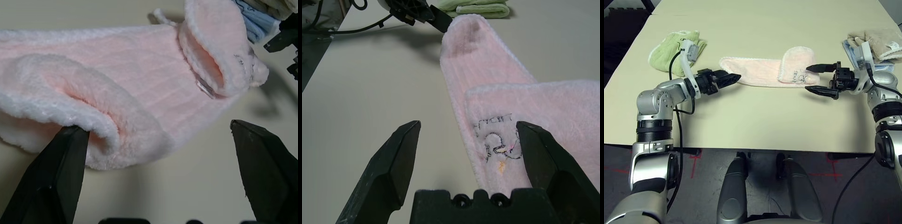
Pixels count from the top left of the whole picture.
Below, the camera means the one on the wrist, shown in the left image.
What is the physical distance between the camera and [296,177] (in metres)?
0.077

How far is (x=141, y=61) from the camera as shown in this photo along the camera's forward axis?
21.6cm

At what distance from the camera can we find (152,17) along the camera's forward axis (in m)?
0.306

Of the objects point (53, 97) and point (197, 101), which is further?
point (197, 101)

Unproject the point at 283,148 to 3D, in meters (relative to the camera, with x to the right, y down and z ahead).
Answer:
(0.047, 0.013, 0.090)

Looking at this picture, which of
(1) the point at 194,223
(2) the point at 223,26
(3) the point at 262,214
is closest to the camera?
(1) the point at 194,223

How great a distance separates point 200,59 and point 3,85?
0.630ft

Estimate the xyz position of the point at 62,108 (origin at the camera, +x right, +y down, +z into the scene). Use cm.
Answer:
(-3.8, -0.2, 10.6)

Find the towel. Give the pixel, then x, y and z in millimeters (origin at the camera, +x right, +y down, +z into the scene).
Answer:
(93, 86), at (-30, -14, 133)

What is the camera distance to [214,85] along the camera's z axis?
0.247 meters

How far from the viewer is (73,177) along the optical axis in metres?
0.090

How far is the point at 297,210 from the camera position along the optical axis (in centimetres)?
7.5

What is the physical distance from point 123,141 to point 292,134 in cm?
29.1

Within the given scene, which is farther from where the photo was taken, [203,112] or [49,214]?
[203,112]

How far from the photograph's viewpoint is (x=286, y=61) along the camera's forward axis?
0.547m

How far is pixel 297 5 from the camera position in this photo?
0.421 meters

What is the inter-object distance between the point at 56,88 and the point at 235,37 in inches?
8.72

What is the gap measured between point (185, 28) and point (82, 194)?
197 millimetres
